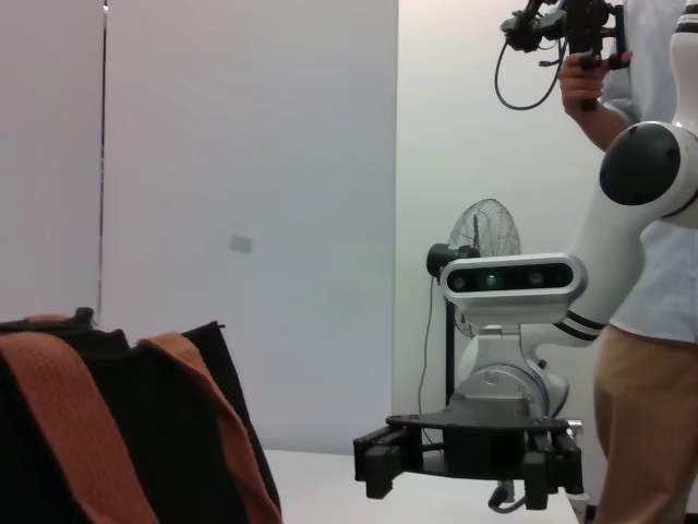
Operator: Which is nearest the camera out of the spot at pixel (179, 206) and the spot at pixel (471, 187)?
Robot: spot at pixel (179, 206)
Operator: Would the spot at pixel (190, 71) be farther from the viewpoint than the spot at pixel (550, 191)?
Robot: No.
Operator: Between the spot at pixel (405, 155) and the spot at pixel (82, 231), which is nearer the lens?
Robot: spot at pixel (82, 231)
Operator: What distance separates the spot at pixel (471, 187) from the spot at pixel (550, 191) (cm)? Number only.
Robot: 31.3
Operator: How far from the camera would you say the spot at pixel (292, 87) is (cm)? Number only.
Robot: 86.0
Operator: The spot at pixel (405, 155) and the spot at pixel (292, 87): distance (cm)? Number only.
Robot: 198.3
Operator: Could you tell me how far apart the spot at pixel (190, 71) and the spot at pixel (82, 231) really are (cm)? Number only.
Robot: 25.4
